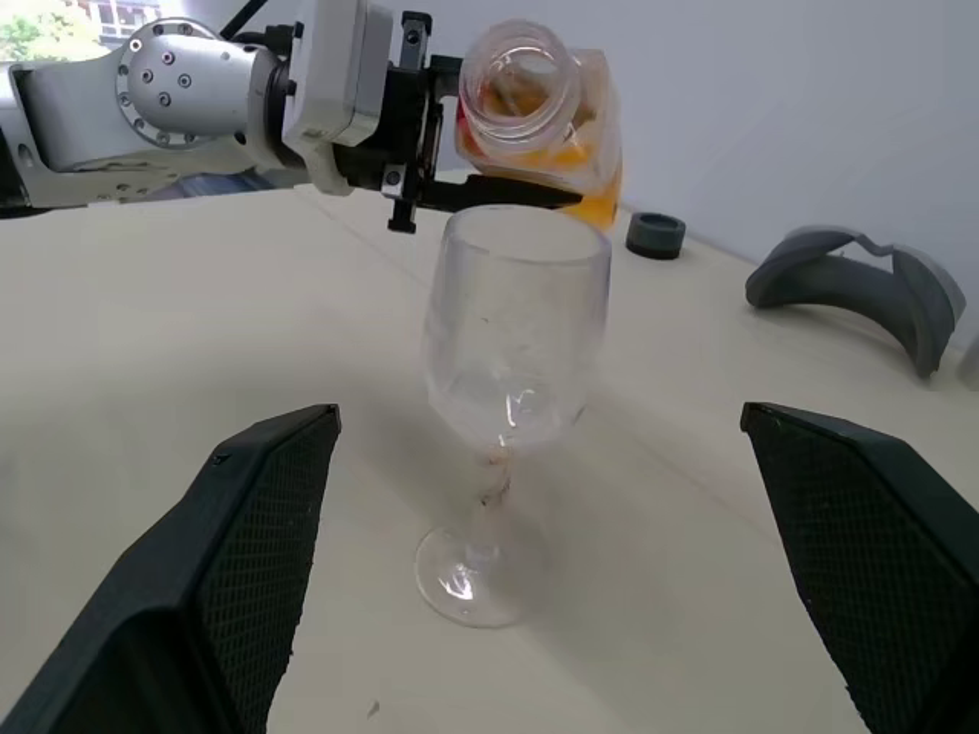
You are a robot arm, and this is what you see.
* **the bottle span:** 2.9 in
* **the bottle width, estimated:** 2.0 in
